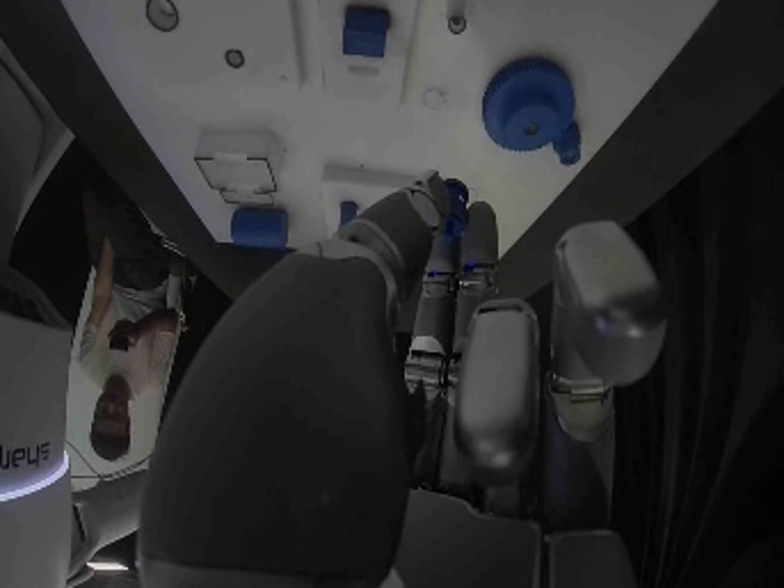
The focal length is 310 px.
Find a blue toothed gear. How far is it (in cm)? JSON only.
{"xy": [531, 104], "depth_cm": 16.0}
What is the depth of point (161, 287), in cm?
120.9
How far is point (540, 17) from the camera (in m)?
0.130
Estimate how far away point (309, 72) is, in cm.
18.0
